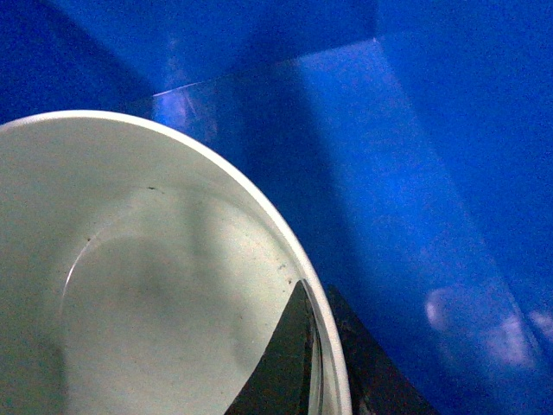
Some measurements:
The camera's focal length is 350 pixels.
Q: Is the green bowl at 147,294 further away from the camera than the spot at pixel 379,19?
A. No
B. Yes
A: A
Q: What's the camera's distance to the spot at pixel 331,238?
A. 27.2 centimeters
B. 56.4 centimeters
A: A
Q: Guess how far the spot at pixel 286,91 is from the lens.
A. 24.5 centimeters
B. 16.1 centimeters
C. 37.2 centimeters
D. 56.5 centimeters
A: C
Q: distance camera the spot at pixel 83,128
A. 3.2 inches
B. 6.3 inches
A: A
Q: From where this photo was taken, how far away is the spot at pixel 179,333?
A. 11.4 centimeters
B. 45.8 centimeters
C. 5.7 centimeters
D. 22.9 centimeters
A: A
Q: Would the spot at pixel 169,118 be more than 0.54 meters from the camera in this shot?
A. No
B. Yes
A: A
